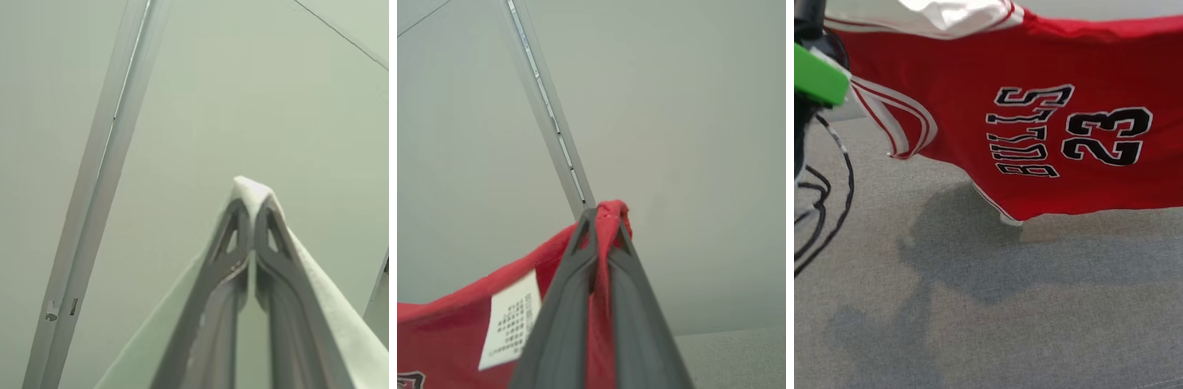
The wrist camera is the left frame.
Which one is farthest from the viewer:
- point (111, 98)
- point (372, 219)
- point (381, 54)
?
point (372, 219)

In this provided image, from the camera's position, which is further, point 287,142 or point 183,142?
point 287,142

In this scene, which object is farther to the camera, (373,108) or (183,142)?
(373,108)

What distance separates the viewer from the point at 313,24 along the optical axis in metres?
0.813

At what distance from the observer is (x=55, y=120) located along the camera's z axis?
61.0 centimetres

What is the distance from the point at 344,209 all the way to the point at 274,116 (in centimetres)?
41.3

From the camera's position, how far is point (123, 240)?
722mm

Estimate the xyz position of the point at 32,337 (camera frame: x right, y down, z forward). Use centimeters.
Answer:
(-29.6, 26.4, 67.6)

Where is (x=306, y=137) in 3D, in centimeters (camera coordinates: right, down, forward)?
(29.7, -15.3, 88.3)

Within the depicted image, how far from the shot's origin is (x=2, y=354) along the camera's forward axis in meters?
0.656

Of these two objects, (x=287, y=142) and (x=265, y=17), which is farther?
(x=287, y=142)

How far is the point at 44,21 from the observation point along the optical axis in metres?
0.570

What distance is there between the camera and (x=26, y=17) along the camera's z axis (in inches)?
21.96

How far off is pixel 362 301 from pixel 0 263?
1.109 m

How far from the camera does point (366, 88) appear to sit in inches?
37.40

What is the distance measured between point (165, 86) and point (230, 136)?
0.183 m

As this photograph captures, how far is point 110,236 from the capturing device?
0.708 m

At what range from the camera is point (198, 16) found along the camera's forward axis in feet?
2.231

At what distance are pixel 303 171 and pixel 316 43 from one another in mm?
328

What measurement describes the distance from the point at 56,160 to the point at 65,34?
209mm

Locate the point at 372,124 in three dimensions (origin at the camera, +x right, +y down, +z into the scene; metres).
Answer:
(0.549, -0.217, 0.996)

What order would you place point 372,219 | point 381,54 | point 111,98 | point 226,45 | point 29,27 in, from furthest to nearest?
point 372,219 > point 381,54 > point 226,45 > point 111,98 > point 29,27

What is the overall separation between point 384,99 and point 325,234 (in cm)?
46.1
